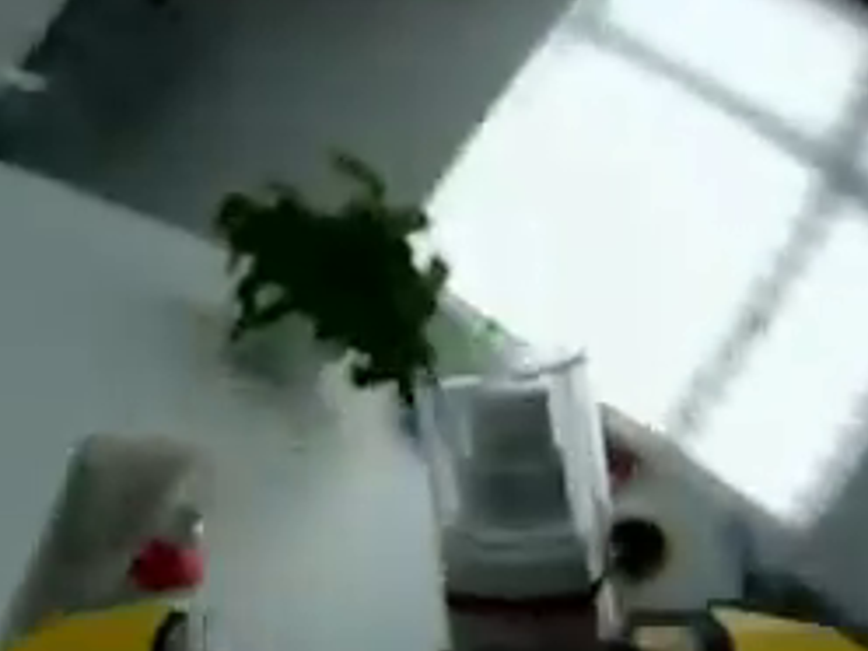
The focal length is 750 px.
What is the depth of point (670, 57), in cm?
257.4
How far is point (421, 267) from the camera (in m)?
1.204
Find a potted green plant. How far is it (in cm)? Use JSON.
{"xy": [337, 271], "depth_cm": 104.7}
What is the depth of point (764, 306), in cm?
236.7
